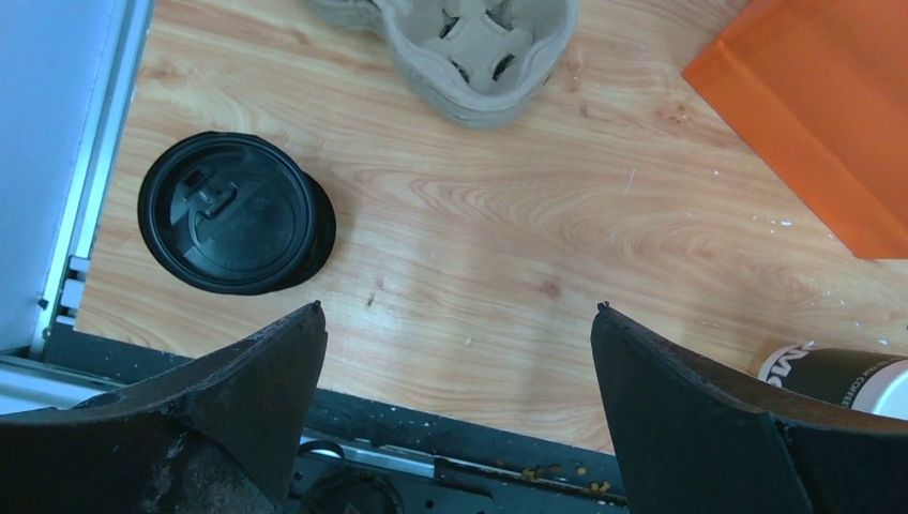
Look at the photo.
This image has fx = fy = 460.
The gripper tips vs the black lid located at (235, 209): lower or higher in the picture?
lower
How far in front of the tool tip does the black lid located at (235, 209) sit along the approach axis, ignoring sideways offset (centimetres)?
11.5 centimetres
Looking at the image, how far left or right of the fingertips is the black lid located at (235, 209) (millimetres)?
134 millimetres to the left
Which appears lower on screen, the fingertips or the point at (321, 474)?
the point at (321, 474)
